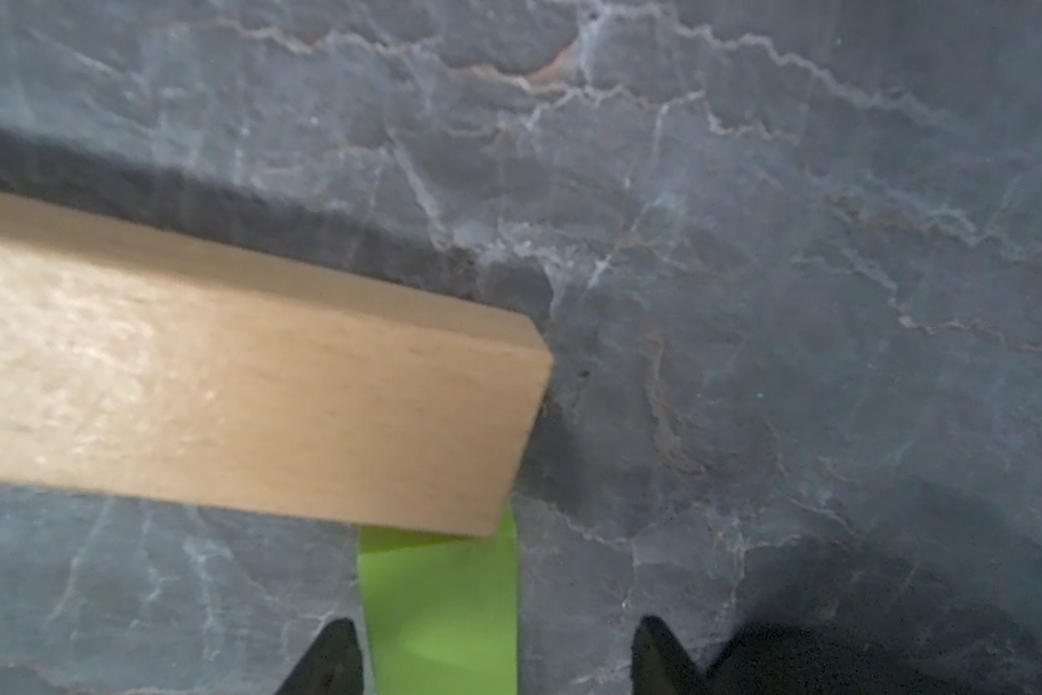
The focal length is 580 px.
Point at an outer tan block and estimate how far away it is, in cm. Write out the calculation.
Pixel: (109, 370)
Opposite edges: (46, 485), (117, 220)
Apparent size = √((117 - 46)² + (485 - 220)²) = 274 px
True size ≈ 3.2 cm
Depth = focal length · true size / apparent size = 580 · 3.2 / 274 = 6.8 cm
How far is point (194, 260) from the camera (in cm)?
7.1
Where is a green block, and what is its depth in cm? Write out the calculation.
Pixel: (444, 687)
Opposite edges: (376, 694), (518, 674)
Apparent size = √((518 - 376)² + (694 - 674)²) = 143 px
True size ≈ 2.5 cm
Depth = focal length · true size / apparent size = 580 · 2.5 / 143 = 10.1 cm
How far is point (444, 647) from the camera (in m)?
0.098
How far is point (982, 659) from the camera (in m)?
0.152
